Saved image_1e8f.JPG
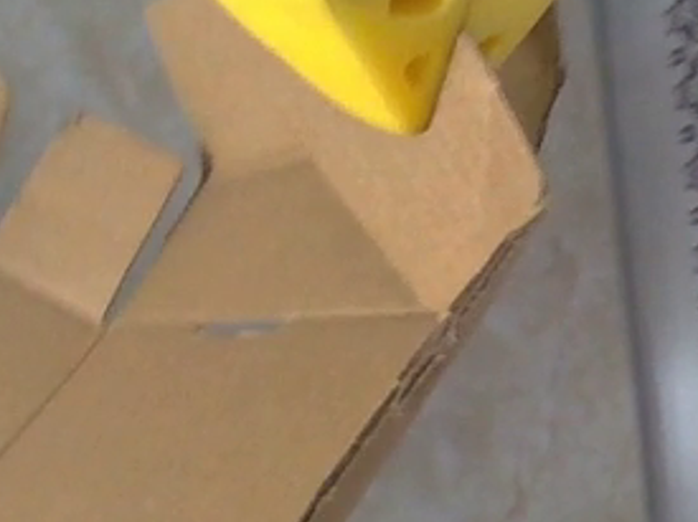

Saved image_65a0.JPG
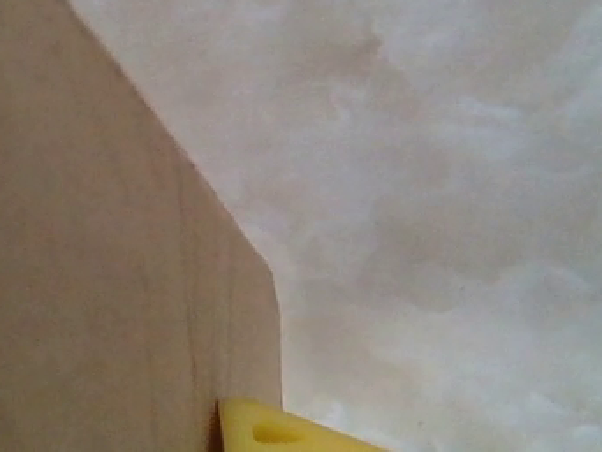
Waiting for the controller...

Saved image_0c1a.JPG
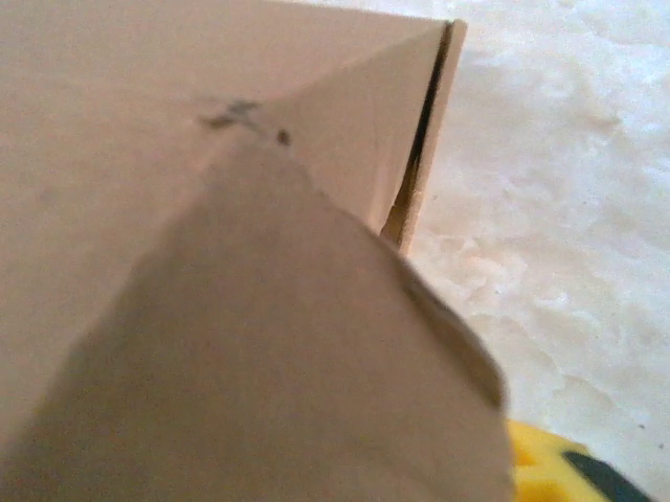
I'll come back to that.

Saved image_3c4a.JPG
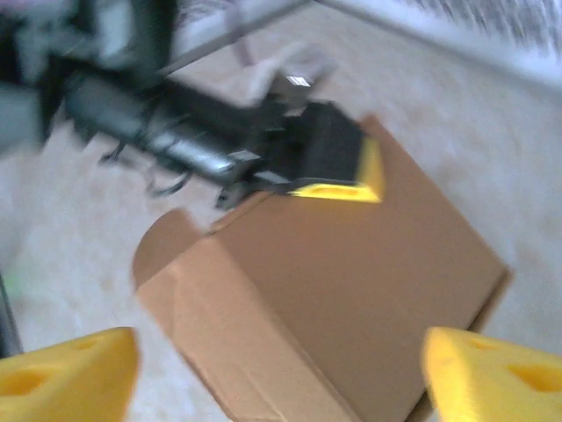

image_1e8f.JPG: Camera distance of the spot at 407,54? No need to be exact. About 13cm.
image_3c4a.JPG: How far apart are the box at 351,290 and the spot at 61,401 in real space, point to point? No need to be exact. About 16cm.
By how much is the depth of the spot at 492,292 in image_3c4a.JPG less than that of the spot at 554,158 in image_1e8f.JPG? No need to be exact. 38cm.
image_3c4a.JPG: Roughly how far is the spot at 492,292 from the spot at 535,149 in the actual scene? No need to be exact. About 29cm.
